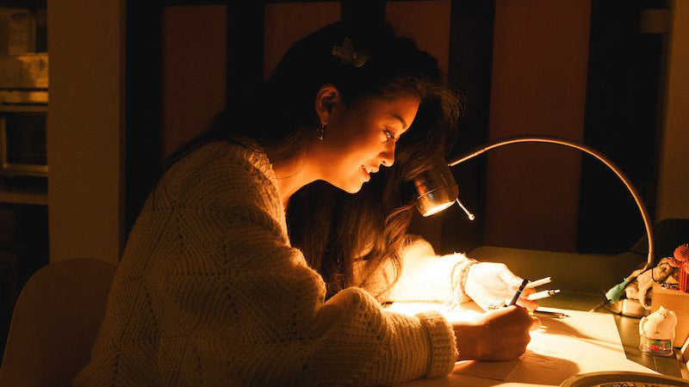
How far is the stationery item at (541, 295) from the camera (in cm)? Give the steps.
Edge pixels: (526, 299), (560, 290)
Actual size across the line of sight: about 7.3 cm
Apparent size = sqrt((560 - 526)^2 + (299 - 290)^2) = 35 px
Focal length: about 630 px
Depth = focal length * actual size / apparent size = 630 * 7.3 / 35 = 131.4 cm
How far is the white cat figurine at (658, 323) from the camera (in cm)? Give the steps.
Edge pixels: (638, 323), (677, 323)
Actual size across the line of sight: about 7.1 cm
Apparent size = 677 - 638 = 39 px
Depth = focal length * actual size / apparent size = 630 * 7.1 / 39 = 114.7 cm
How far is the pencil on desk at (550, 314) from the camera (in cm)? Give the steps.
Edge pixels: (533, 312), (568, 316)
Actual size across the line of sight: about 7.8 cm
Apparent size = sqrt((568 - 533)^2 + (316 - 312)^2) = 35 px
Depth = focal length * actual size / apparent size = 630 * 7.8 / 35 = 140.4 cm
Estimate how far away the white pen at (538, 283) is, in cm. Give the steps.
Edge pixels: (525, 287), (551, 279)
Actual size across the line of sight: about 6.0 cm
Apparent size = sqrt((551 - 525)^2 + (287 - 279)^2) = 27 px
Depth = focal length * actual size / apparent size = 630 * 6.0 / 27 = 140.0 cm
